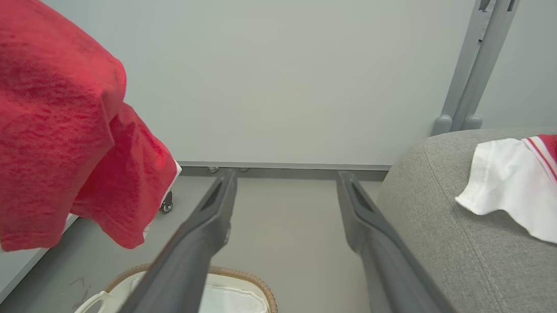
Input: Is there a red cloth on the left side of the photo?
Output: Yes, there is.
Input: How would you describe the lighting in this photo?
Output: The scene is lit evenly, with soft and diffuse light.
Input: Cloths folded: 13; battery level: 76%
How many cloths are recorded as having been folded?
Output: 13 cloths
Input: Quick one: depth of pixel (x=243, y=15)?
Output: 53.3cm
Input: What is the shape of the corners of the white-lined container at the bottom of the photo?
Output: The visible corners of the container are rounded.
